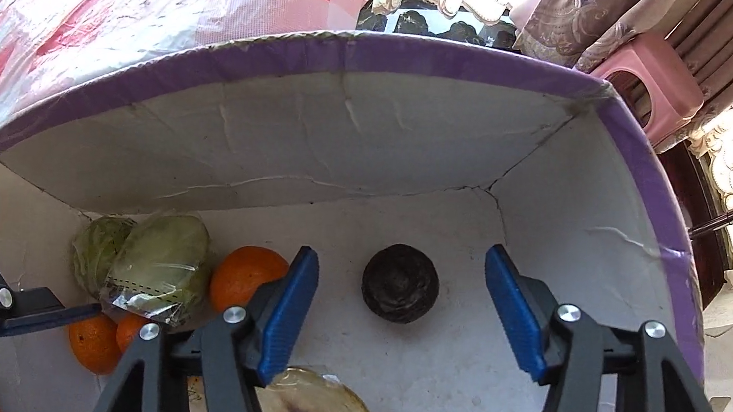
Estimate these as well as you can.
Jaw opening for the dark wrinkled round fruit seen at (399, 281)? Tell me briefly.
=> Approximately 0.040m.
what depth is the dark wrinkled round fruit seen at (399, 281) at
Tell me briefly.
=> 0.149m.
